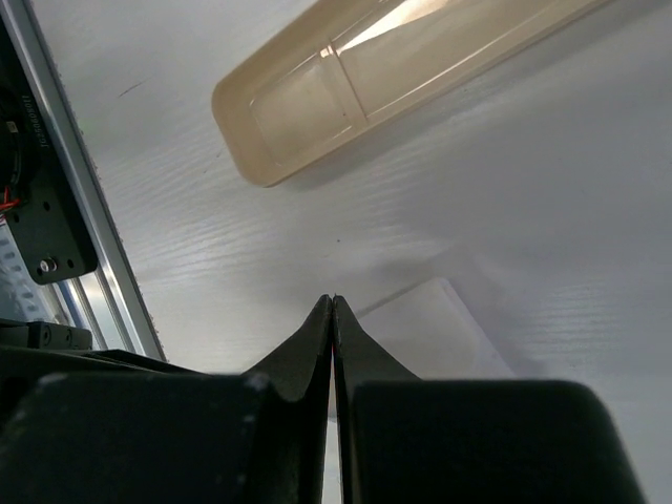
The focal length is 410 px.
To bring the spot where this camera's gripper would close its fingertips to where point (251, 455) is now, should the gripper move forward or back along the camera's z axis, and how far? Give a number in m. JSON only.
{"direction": "back", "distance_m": 0.117}

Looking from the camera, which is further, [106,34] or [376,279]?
[106,34]

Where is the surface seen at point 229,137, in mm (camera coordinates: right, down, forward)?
(-47, -50, 179)

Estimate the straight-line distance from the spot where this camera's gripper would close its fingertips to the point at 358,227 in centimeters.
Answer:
4.9

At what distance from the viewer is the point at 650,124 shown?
0.430 ft

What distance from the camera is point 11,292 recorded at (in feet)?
1.12

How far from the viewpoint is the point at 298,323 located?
218 millimetres

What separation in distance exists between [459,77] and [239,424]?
0.495 feet

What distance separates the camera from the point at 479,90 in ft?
0.49

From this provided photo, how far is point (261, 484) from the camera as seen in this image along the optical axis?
38 mm

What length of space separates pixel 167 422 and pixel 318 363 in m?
0.06

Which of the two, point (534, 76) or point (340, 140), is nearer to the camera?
point (534, 76)

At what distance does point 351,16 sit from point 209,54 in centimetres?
7.6

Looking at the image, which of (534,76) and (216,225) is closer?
(534,76)

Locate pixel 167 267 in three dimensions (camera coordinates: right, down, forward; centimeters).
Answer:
(-10.4, 1.0, 25.1)

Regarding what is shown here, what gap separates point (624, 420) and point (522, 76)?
138 mm

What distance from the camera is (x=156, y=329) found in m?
0.27

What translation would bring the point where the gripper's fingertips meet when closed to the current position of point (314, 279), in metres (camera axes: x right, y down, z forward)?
(-0.009, -0.004, 0.056)

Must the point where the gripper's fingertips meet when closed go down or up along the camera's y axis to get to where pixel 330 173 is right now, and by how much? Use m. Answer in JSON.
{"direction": "up", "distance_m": 0.053}

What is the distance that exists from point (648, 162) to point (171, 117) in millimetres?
210

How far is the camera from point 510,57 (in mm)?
142

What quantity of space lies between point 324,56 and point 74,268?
0.22 m

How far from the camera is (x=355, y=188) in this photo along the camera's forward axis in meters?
0.18

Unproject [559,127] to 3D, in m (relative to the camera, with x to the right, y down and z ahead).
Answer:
(0.077, -0.043, 0.142)

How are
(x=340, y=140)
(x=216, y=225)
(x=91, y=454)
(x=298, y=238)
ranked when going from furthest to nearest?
(x=216, y=225)
(x=298, y=238)
(x=340, y=140)
(x=91, y=454)

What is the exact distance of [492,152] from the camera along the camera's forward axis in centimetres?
15.3

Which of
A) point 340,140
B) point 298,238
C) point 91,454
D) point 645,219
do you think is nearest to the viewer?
point 91,454
